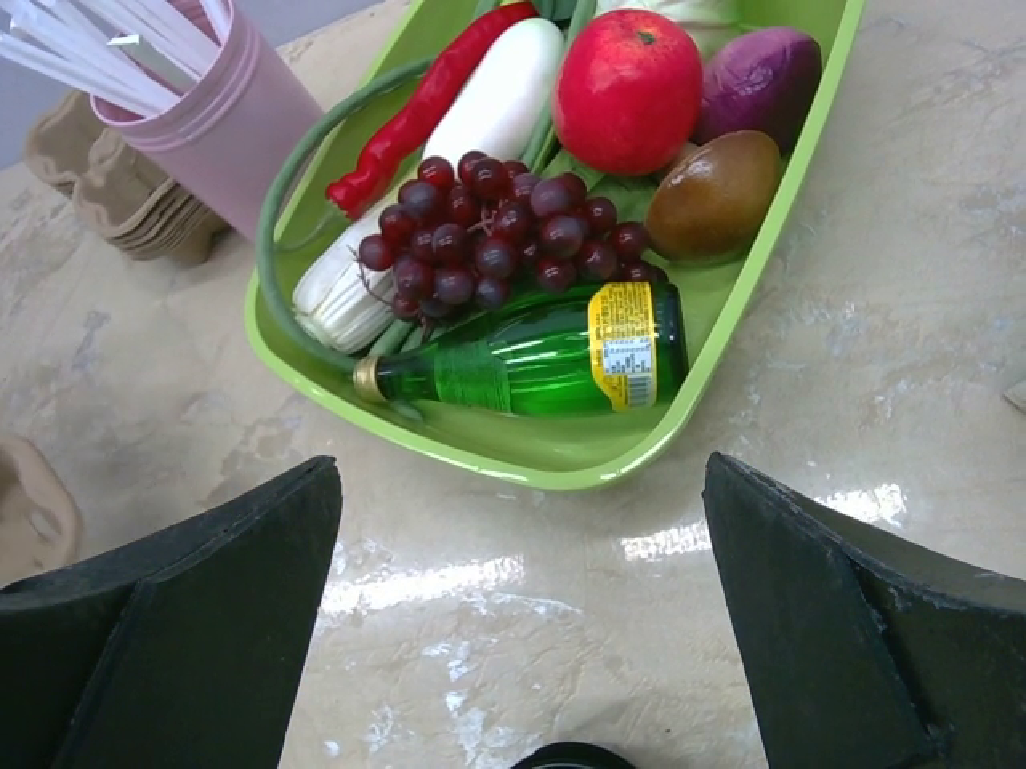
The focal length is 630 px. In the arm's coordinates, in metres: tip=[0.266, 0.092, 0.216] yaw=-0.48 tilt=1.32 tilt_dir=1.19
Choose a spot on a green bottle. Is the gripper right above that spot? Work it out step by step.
Green bottle: pixel (597, 348)
Going straight down, the gripper lands at: (658, 582)
Gap right in the image ≈ -0.009 m
Gap up in the image ≈ 0.099 m
Image right, in the arm's axes = (cos(yaw), sin(yaw)) = (cos(-0.48), sin(-0.48)) = (0.887, -0.462)
Image up, in the arm's axes = (-sin(yaw), cos(yaw)) = (0.462, 0.887)
Move = gap right · image right + gap up · image up = -0.009 · (0.887, -0.462) + 0.099 · (0.462, 0.887) = (0.038, 0.092) m
Goal = tip + move = (0.266, 0.092) + (0.038, 0.092) = (0.304, 0.184) m
Distance to move = √(0.038² + 0.092²) = 0.100 m
Lined up (within 0.02 m)? 0.100 ≥ 0.02, so no
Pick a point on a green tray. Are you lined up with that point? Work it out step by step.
Green tray: pixel (553, 455)
Going straight down, the gripper lands at: (658, 582)
Gap right in the image ≈ -0.051 m
Gap up in the image ≈ 0.069 m
Image right, in the arm's axes = (cos(yaw), sin(yaw)) = (cos(-0.48), sin(-0.48)) = (0.887, -0.462)
Image up, in the arm's axes = (-sin(yaw), cos(yaw)) = (0.462, 0.887)
Move = gap right · image right + gap up · image up = -0.051 · (0.887, -0.462) + 0.069 · (0.462, 0.887) = (-0.013, 0.085) m
Goal = tip + move = (0.266, 0.092) + (-0.013, 0.085) = (0.253, 0.177) m
Distance to move = √((-0.013)² + 0.085²) = 0.086 m
Lined up (within 0.02 m)? 0.086 ≥ 0.02, so no
